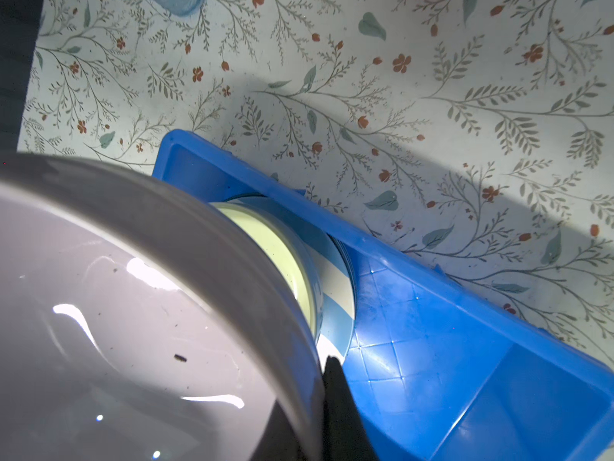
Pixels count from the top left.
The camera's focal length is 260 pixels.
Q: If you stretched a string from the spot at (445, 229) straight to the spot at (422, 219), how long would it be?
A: 23mm
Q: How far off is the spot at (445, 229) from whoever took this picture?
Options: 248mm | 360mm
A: 248mm
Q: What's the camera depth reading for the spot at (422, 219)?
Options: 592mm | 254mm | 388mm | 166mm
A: 254mm
